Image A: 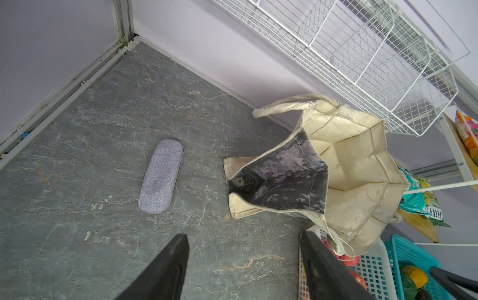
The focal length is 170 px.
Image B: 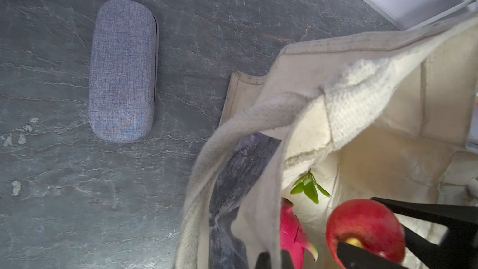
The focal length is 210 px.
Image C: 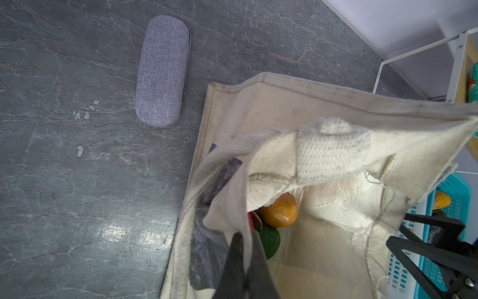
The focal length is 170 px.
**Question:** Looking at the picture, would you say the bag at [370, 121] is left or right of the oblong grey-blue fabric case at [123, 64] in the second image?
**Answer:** Right

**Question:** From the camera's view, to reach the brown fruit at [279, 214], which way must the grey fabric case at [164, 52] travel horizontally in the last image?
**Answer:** Right

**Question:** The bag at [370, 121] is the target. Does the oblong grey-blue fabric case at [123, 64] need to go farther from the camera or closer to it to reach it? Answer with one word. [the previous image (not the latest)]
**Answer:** Closer

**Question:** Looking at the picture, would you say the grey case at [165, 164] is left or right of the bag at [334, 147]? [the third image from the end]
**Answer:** Left

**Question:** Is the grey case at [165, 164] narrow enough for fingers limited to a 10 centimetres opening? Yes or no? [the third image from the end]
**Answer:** Yes

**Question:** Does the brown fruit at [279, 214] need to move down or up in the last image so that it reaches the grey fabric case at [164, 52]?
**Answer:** Up

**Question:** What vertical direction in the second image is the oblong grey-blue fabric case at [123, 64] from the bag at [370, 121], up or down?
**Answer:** Up

